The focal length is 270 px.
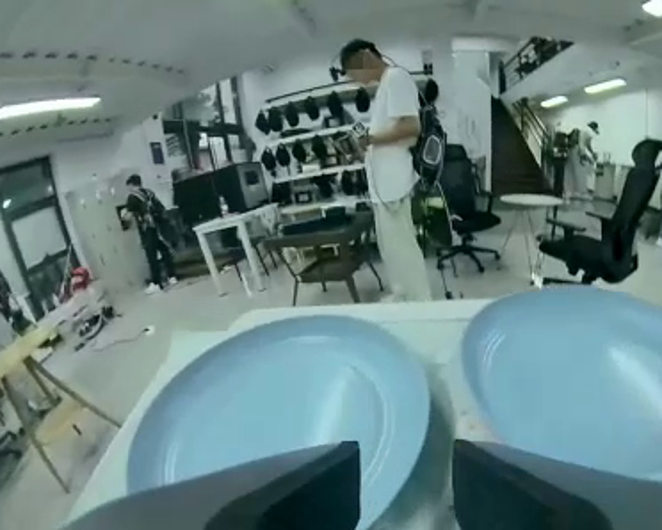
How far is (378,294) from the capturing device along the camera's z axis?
2.18 meters

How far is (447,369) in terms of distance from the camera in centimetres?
22.0

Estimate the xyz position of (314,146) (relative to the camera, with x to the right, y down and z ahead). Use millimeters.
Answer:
(-222, -1322, 3031)

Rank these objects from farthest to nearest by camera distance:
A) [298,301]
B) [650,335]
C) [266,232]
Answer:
[266,232] > [298,301] > [650,335]

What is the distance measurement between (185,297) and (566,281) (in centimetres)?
393.3

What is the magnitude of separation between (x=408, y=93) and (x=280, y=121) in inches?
82.93

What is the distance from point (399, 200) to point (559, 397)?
55.51 inches

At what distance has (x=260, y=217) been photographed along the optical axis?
2898 mm

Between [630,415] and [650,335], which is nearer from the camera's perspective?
[630,415]

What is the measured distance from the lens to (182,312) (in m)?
2.84

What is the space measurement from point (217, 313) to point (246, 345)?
252.8cm

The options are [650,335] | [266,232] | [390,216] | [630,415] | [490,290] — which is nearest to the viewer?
[630,415]

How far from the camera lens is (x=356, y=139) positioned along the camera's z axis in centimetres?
136.1

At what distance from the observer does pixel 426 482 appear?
0.13 meters

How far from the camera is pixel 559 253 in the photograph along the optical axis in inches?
50.56

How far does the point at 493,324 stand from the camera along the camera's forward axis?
221 mm

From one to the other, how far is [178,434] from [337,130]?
123.50 inches

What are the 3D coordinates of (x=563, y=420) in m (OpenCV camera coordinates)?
(0.174, 0.118, 0.134)

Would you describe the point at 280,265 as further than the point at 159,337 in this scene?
Yes

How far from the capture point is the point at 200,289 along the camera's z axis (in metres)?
3.42

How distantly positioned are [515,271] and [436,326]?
2343 millimetres

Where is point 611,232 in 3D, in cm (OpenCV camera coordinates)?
(147.0, -25.2, 97.1)

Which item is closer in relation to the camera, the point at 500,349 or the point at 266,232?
the point at 500,349
